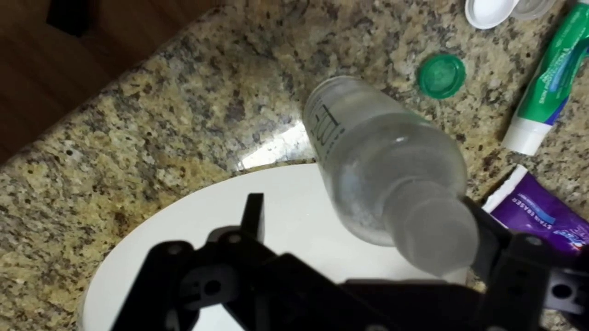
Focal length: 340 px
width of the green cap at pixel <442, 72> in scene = 3.3 centimeters
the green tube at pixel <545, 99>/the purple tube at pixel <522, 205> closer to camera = The green tube
